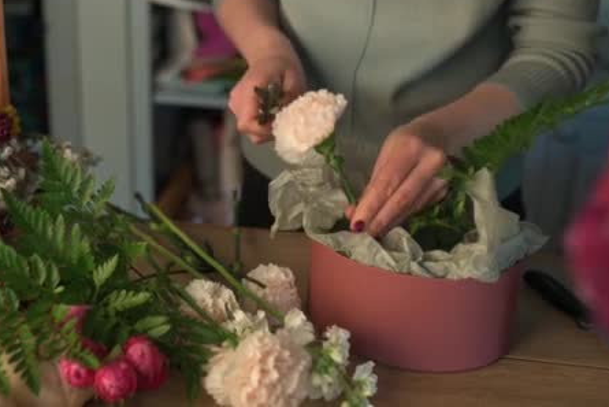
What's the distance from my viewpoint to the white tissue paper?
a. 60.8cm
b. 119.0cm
b. 119.0cm

